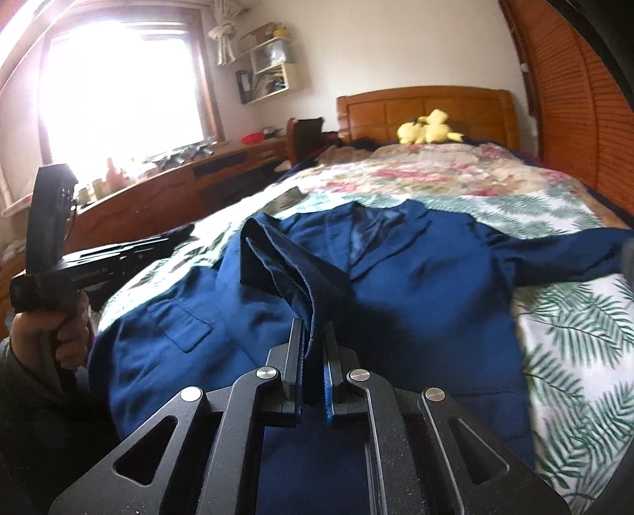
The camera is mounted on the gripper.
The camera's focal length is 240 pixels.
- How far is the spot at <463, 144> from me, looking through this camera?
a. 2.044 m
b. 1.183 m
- b
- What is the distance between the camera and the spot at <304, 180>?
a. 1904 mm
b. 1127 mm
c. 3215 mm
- b
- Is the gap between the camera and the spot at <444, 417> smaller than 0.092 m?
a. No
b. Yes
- b
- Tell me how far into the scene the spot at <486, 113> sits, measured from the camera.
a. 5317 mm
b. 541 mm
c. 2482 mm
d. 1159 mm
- d
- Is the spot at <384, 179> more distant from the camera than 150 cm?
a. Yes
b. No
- b
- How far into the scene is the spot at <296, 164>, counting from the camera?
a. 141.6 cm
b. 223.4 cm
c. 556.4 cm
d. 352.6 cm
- a
